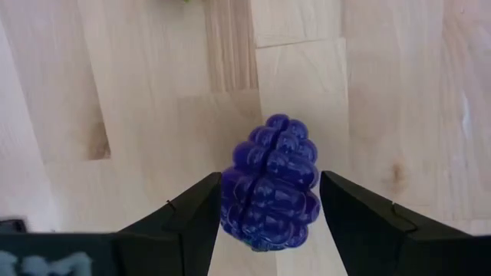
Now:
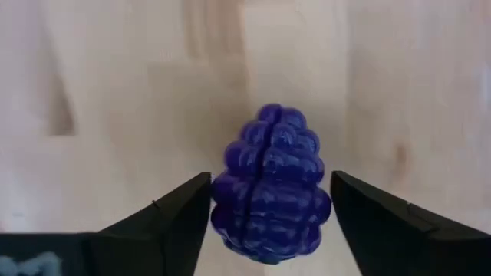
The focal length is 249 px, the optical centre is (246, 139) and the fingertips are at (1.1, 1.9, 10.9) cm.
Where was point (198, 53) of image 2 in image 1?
[220, 86]
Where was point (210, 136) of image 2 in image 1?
[227, 153]
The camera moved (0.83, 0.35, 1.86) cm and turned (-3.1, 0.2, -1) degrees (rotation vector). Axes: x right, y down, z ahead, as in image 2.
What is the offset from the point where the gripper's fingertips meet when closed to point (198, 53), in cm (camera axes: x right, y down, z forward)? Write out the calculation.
In image 1: (220, 86)
Lens distortion: small
Without the rotation = (220, 86) rotated by (3.1, -0.2, 1) degrees = (220, 71)
Parallax in x = 220 - 198 = 22 px
Pixels from centre = 220 - 246 = -26 px
Depth = (focal length · move right - pixels from centre · move ahead) / parallax = (249 · 0.83 - (-26) · 1.86) / 22 = (206.67 - (-48.36)) / 22 = 255.03 / 22 = 11.6 cm
Right of the camera = (x - centre x) · depth / focal length = (198 - 246) · 11.6 / 249 = -2.2 cm
Down from the camera = (y - centre y) · depth / focal length = (53 - 139) · 11.6 / 249 = -4.0 cm
From the fingertips = (right, down, depth) - fingertips = (-2.2, -4.0, 11.6) - (1.1, 1.9, 10.9) = (-3.3, -5.9, 0.7) cm
If I closed now, would that point be between the fingertips? no
